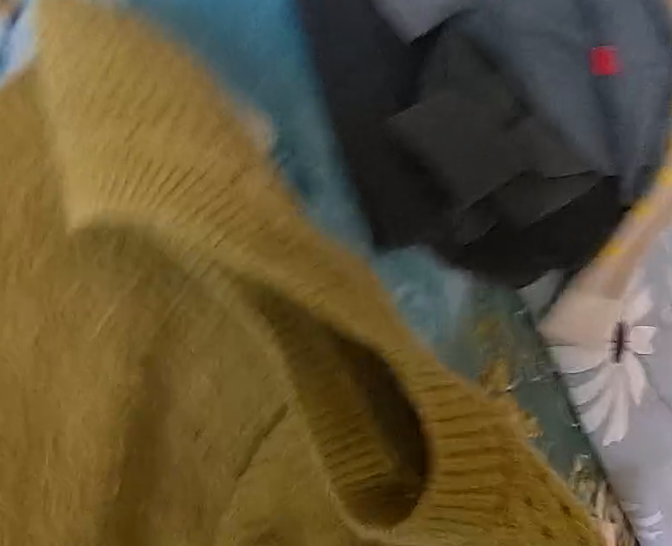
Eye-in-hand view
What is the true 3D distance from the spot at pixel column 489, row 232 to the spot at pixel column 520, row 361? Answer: 5.5 inches
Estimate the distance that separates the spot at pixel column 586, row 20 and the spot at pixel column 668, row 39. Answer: 2.6 inches
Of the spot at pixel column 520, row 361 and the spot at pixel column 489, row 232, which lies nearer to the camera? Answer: the spot at pixel column 489, row 232
